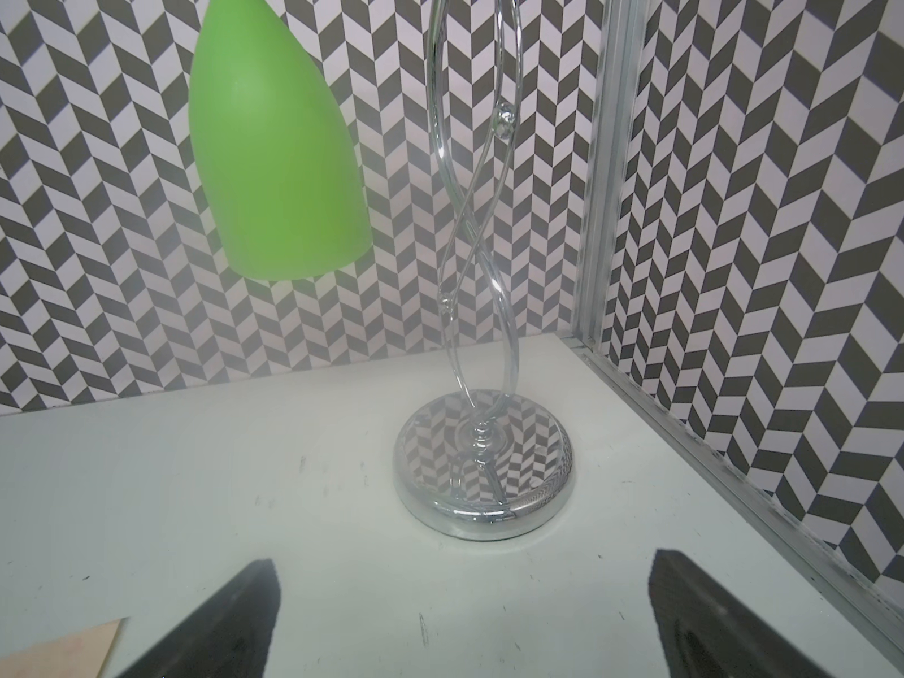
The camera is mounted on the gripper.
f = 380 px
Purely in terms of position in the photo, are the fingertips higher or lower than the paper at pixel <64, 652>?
Higher.
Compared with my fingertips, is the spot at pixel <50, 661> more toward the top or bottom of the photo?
Bottom.
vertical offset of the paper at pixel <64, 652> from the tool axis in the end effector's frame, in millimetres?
145 millimetres down.
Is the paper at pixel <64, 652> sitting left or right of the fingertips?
left
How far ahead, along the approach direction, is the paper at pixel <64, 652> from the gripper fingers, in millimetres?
52 millimetres.
